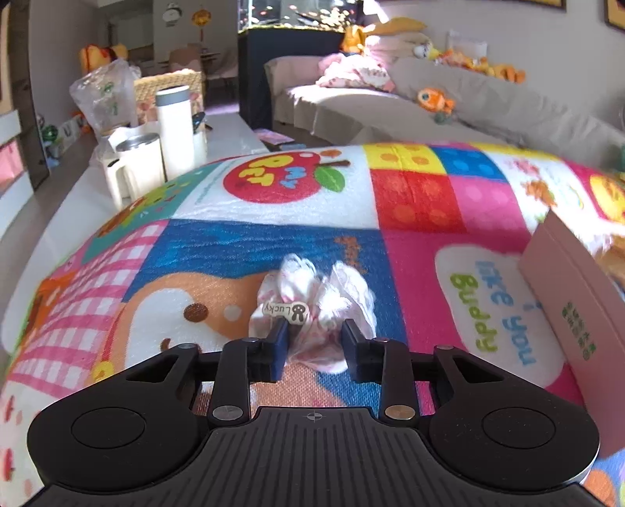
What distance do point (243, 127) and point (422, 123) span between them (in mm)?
698

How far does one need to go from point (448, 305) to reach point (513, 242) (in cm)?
13.9

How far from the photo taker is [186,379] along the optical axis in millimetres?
73

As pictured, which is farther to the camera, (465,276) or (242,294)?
(465,276)

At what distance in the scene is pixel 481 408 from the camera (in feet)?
0.185

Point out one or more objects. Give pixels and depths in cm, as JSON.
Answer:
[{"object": "white flask", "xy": [174, 129], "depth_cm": 43.8}, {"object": "white jug", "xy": [136, 167], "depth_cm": 43.4}]

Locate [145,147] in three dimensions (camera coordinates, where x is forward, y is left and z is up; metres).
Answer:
(0.429, 0.298, 0.195)

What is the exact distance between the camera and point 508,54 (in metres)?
0.960

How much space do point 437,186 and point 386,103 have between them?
1.122 m

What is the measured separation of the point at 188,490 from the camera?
1.40 inches

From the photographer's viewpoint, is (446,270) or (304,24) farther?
(304,24)

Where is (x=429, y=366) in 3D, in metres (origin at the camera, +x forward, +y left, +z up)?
(0.085, -0.037, -0.035)

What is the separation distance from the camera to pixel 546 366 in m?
0.145

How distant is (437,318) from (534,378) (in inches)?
3.37

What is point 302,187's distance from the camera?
0.294m

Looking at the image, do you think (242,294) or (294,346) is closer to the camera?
(294,346)

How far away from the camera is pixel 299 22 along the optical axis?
172.1 centimetres

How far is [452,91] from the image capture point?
3.872 feet
